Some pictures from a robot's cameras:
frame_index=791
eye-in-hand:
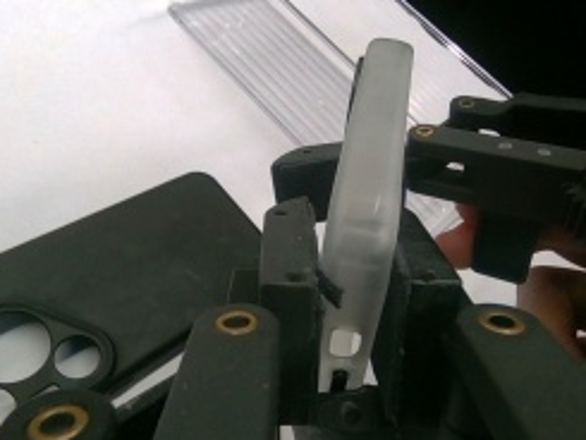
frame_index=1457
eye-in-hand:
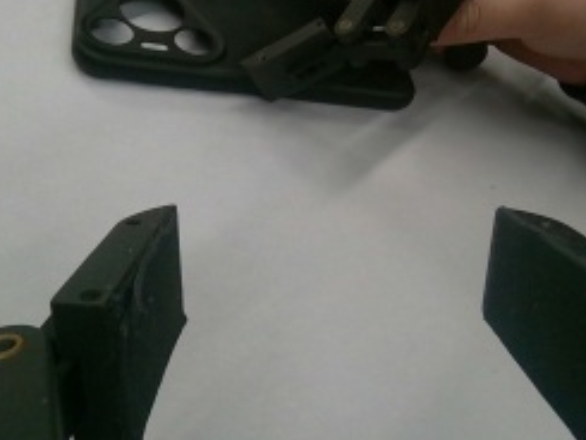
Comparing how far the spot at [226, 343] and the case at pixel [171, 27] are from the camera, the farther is the case at pixel [171, 27].
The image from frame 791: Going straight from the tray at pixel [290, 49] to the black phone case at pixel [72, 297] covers 26.2 centimeters.
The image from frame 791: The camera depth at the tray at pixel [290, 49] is 40.1 centimeters.
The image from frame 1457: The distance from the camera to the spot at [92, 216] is 18.6 centimeters.
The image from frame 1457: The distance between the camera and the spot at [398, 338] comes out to 19.8 centimeters.
